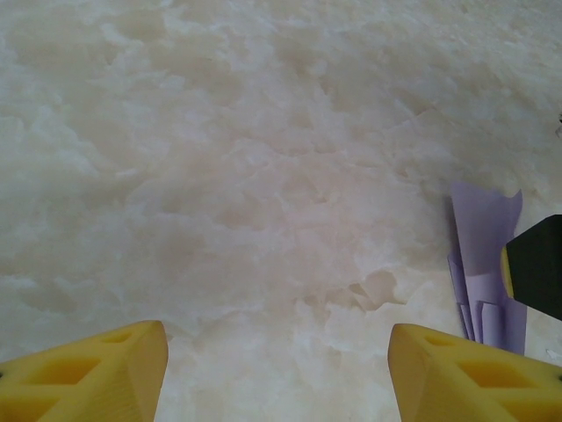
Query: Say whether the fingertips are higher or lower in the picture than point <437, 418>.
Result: Higher
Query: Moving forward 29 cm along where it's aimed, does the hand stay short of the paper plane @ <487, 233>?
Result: Nope
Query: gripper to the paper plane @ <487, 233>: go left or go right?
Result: Right
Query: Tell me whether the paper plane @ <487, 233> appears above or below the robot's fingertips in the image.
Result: Above
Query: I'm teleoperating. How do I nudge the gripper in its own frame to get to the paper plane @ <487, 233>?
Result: 17.7 cm to the right, 7.0 cm down, 18.5 cm forward
